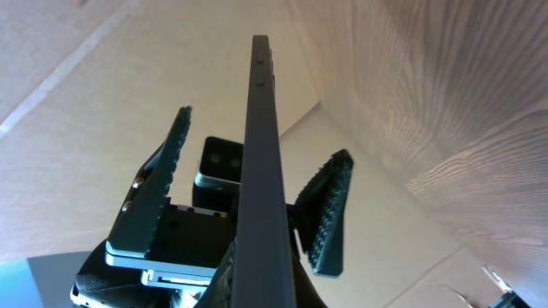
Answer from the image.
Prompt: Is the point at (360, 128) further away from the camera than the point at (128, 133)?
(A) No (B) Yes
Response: B

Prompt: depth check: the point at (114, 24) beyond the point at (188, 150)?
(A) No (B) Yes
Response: A

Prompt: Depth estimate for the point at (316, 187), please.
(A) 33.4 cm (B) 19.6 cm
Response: B

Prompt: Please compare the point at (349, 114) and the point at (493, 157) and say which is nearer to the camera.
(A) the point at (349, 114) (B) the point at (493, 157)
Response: B

